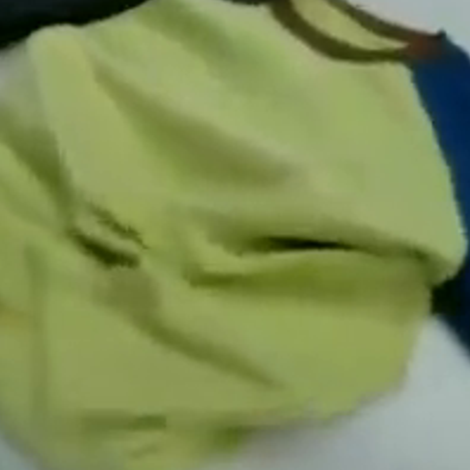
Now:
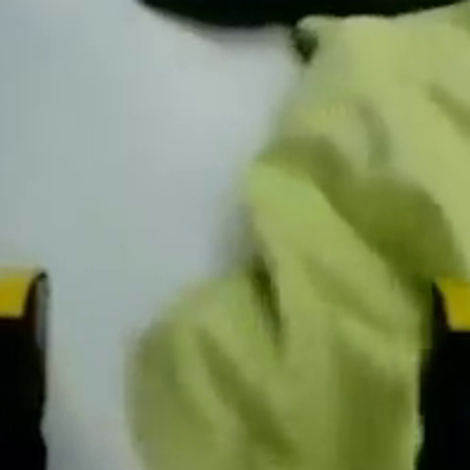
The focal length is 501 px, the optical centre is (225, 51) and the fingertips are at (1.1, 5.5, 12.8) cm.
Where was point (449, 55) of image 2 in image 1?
[120, 44]
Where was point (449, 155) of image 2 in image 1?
[103, 122]
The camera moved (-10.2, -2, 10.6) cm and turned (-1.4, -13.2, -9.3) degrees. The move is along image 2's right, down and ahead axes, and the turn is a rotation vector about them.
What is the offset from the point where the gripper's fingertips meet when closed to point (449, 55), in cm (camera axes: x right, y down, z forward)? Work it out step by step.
In image 1: (120, 44)
Lens distortion: too large to triangulate
Depth by eye ≈ 24.6 cm
Right of the camera ≈ 11.8 cm
Down from the camera ≈ 0.2 cm
Offset = (right, down, depth) − fingertips = (11.8, 0.2, 24.6) − (1.1, 5.5, 12.8) = (10.7, -5.3, 11.8) cm
Between the fingers? no
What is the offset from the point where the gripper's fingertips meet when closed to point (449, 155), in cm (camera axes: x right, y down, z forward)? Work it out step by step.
In image 1: (103, 122)
Lens distortion: too large to triangulate
Depth by eye ≈ 19.8 cm
Right of the camera ≈ 9.7 cm
Down from the camera ≈ 4.5 cm
Offset = (right, down, depth) − fingertips = (9.7, 4.5, 19.8) − (1.1, 5.5, 12.8) = (8.6, -1.0, 7.0) cm
Between the fingers? no
